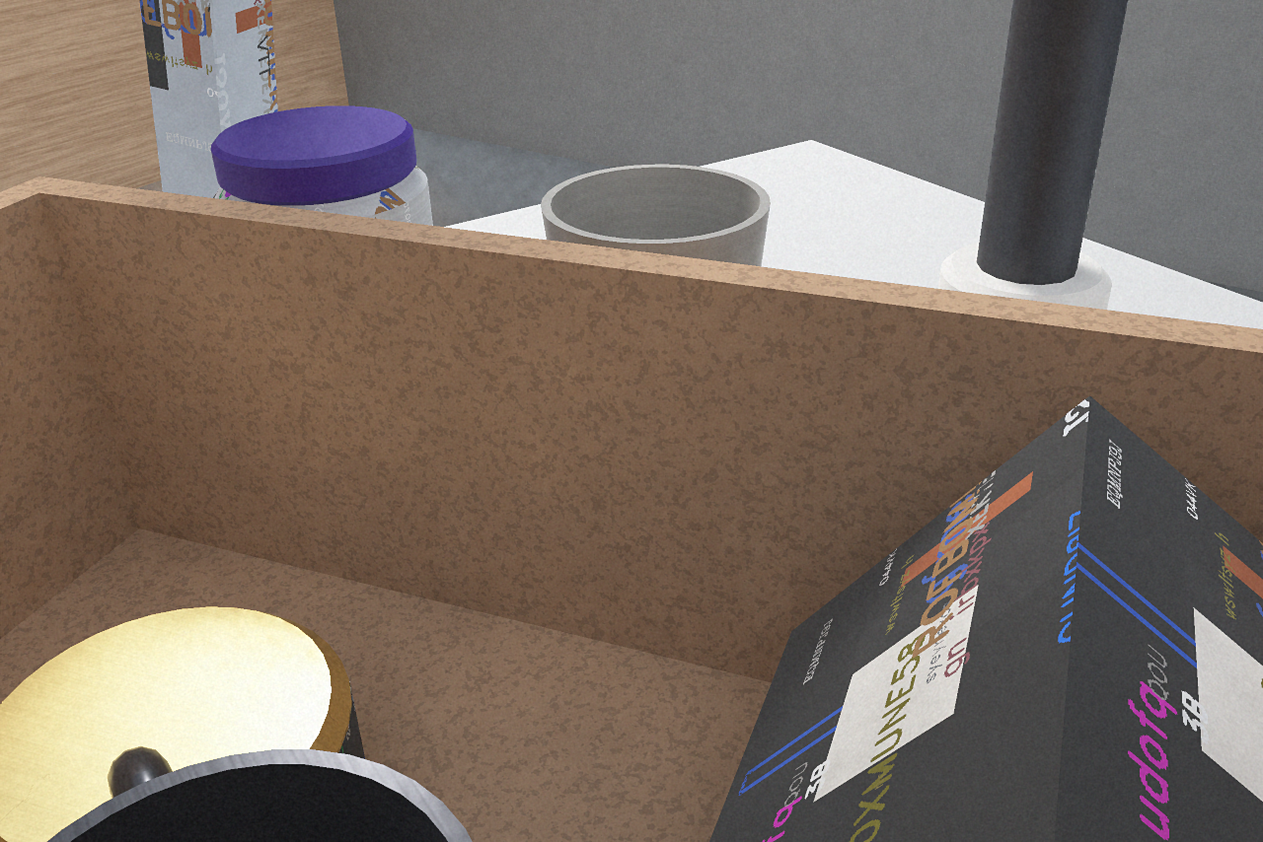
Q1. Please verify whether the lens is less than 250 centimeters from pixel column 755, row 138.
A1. no

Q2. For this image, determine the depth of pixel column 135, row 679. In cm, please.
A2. The image puts pixel column 135, row 679 at a depth of 27.0 centimeters.

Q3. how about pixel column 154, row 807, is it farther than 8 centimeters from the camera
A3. yes

